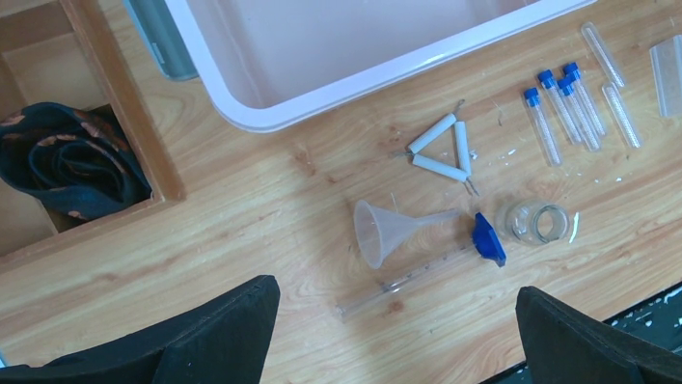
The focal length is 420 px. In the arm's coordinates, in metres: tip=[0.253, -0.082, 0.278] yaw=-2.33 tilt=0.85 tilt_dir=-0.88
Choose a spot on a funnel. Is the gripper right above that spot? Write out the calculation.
Funnel: pixel (385, 227)
Going straight down, the gripper lands at: (362, 245)
Error right in the image ≈ 0.020 m
Error up in the image ≈ 0.019 m
Image right, in the arm's axes = (cos(yaw), sin(yaw)) = (cos(-2.33), sin(-2.33)) = (-0.688, -0.725)
Image up, in the arm's axes = (-sin(yaw), cos(yaw)) = (0.725, -0.688)
Move = error right × image right + error up × image up = 0.020 × (-0.688, -0.725) + 0.019 × (0.725, -0.688) = (0.000, -0.028) m
Goal = tip + move = (0.253, -0.082) + (0.000, -0.028) = (0.253, -0.110) m
Distance to move = √(0.000² + (-0.028)²) = 0.028 m
Lined up (within 0.02 m)? 0.028 ≥ 0.02, so no
